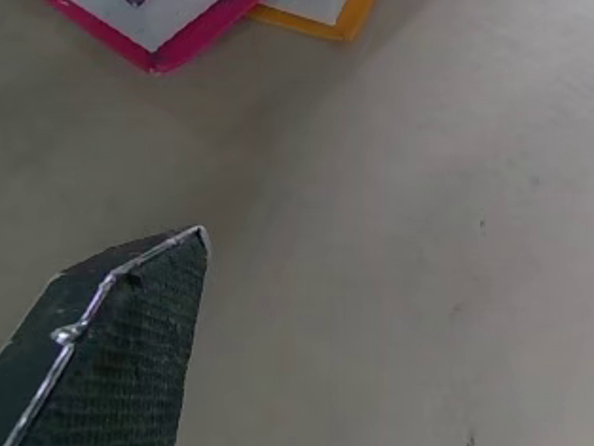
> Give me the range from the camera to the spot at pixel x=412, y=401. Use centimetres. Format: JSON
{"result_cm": 15.4}
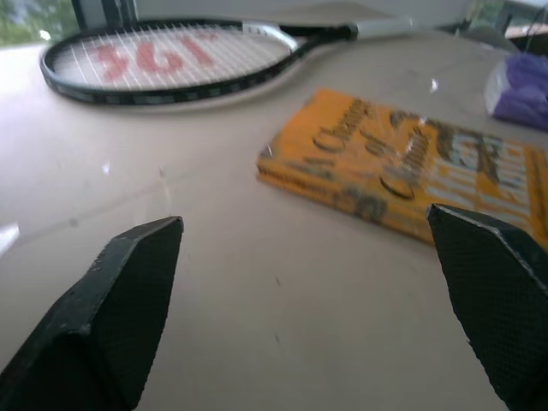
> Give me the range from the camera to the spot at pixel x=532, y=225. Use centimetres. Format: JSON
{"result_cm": 20.1}
